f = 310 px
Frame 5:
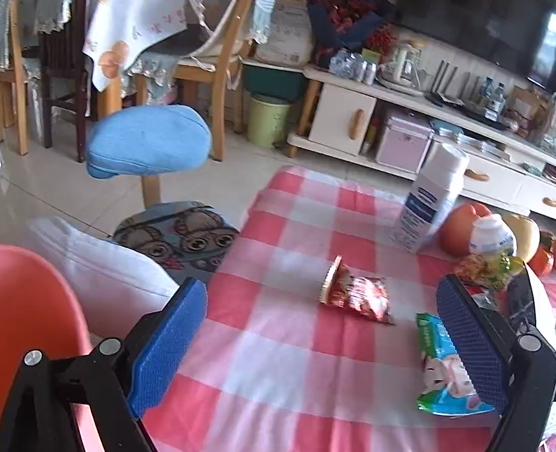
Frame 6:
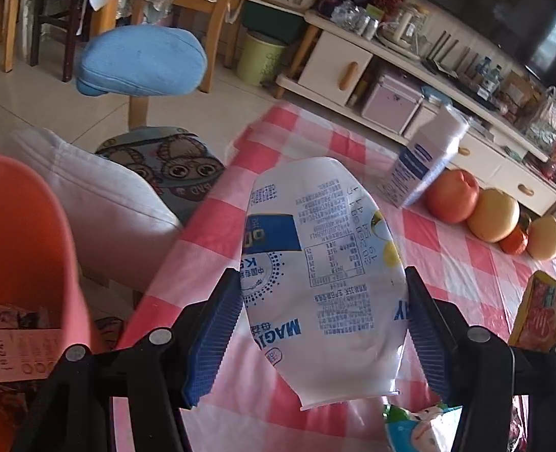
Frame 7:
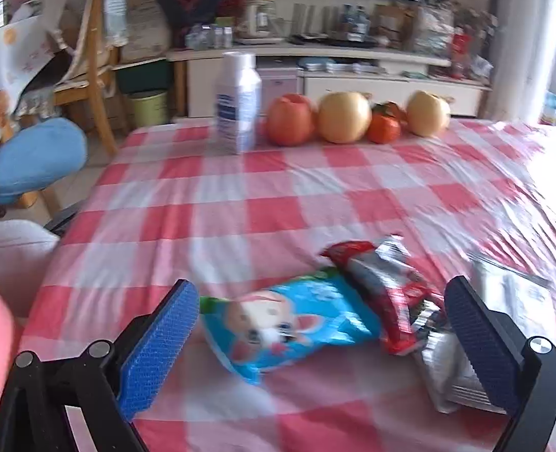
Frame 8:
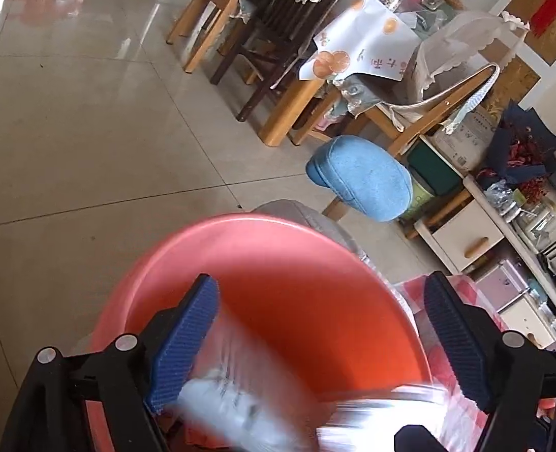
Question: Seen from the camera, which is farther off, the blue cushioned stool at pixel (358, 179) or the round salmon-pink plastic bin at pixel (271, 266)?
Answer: blue cushioned stool

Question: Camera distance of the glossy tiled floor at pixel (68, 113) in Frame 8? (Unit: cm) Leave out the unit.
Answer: 85.2

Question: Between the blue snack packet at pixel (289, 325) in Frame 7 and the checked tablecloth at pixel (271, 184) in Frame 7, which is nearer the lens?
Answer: blue snack packet

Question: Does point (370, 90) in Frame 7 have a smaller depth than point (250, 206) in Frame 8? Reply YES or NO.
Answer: NO

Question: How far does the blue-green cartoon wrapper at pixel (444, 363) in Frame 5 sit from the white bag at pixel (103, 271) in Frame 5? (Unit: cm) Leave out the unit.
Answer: 30.4

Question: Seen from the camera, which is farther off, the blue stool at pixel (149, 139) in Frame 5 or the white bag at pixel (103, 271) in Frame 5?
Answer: blue stool

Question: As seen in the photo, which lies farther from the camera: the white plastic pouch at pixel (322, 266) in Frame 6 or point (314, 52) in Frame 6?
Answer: point (314, 52) in Frame 6

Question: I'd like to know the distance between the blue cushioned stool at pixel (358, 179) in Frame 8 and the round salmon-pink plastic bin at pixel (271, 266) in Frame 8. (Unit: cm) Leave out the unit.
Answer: 39.9

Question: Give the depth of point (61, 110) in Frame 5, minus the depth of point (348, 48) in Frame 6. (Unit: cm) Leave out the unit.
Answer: 27.9

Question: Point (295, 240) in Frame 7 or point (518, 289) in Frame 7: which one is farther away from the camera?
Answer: point (295, 240) in Frame 7

